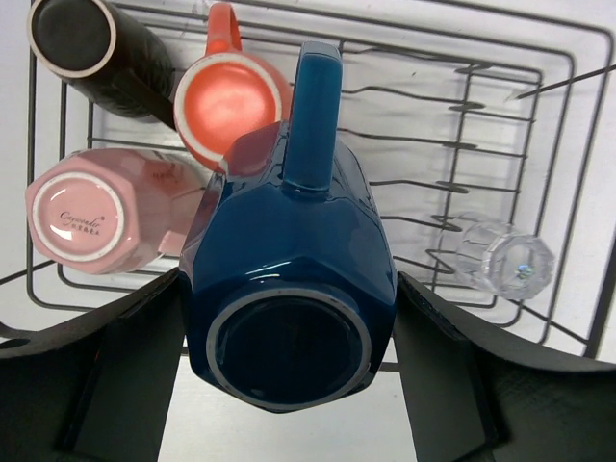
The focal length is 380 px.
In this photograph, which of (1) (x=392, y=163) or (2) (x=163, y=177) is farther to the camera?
(1) (x=392, y=163)

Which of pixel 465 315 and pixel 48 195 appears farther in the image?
pixel 48 195

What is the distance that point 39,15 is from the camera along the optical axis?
208 millimetres

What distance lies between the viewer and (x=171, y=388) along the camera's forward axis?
12.9cm

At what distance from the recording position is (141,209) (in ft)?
0.67

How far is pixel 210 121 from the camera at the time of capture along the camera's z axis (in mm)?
202

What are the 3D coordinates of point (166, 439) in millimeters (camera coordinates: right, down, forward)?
(-139, 204, 369)

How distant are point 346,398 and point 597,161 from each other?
331mm

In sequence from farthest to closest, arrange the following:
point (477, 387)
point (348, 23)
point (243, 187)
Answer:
1. point (348, 23)
2. point (243, 187)
3. point (477, 387)

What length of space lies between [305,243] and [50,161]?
0.31 meters

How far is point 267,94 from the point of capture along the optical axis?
0.659ft

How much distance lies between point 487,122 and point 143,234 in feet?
0.99

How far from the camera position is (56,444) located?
0.07 m

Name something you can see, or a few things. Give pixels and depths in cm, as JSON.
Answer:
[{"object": "brown mug", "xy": [88, 43], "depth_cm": 21.2}, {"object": "pink mug", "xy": [96, 212], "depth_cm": 19.7}, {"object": "orange mug", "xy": [231, 101], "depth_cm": 20.1}, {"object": "tumbler", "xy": [505, 260], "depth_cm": 26.3}]

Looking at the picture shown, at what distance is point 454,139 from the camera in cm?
33.8

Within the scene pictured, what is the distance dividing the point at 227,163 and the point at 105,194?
0.09 metres

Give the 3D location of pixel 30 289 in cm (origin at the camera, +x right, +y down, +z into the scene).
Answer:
(-19.7, 4.0, 26.6)

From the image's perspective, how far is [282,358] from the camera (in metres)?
0.11
